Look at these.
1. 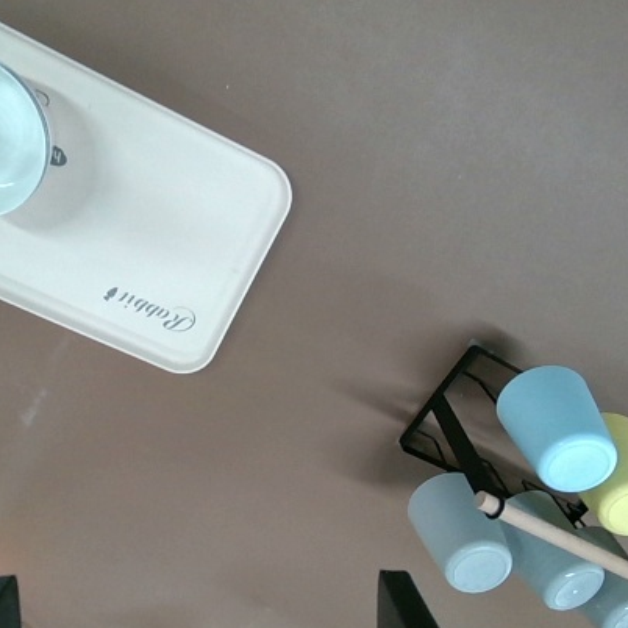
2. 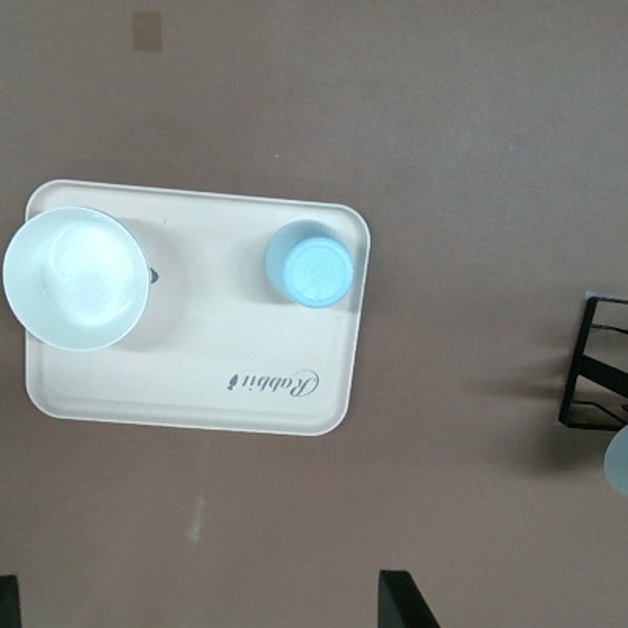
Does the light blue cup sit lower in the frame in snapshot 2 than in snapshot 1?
no
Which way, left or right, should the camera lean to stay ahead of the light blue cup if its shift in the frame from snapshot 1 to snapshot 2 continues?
left
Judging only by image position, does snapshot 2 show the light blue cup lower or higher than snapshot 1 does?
higher
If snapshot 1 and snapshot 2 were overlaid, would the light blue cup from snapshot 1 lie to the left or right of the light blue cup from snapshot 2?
right
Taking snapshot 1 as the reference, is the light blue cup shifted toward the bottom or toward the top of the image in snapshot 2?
toward the top
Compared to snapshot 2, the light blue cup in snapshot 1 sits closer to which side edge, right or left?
right
